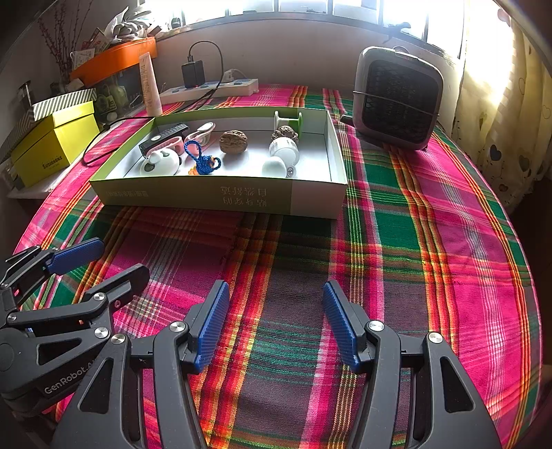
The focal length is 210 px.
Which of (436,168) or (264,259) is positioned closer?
(264,259)

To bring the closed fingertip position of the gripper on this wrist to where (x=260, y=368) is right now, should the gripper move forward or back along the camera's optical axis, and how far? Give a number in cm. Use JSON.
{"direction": "back", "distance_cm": 3.2}

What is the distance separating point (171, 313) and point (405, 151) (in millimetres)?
311

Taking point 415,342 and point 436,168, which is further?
point 436,168

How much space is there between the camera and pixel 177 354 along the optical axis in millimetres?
59

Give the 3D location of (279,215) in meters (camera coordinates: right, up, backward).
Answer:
(0.004, 0.012, -0.161)

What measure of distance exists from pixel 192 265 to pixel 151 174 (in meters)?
0.113

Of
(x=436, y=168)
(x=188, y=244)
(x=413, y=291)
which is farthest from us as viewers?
(x=436, y=168)

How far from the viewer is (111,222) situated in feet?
0.533

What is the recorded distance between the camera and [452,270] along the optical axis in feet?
0.413

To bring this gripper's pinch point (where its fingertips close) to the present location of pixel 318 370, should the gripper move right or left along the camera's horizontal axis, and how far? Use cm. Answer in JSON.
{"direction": "right", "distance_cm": 2.3}

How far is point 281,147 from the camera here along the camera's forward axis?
0.179 meters

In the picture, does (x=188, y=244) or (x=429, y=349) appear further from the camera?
(x=188, y=244)

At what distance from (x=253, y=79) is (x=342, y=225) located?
0.430 m

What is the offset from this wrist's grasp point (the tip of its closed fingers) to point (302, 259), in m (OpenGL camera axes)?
(0.017, 0.018, -0.009)

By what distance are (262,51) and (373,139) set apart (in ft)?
1.402

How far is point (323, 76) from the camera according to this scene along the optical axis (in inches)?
17.34

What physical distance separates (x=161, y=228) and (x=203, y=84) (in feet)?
1.429

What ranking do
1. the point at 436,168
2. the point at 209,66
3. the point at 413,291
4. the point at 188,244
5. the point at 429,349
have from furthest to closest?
the point at 209,66 → the point at 436,168 → the point at 188,244 → the point at 413,291 → the point at 429,349

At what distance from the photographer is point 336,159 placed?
0.556 feet

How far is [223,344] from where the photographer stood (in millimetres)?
105

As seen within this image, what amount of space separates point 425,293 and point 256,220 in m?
0.138

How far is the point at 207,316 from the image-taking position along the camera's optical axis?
82mm

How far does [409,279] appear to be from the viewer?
12.5 cm

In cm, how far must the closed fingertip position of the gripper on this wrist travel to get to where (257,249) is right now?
3.1

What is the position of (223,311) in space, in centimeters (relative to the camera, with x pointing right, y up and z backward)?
(-2.7, -4.2, -10.4)

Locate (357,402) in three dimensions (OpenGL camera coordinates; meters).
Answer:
(0.045, -0.092, -0.081)
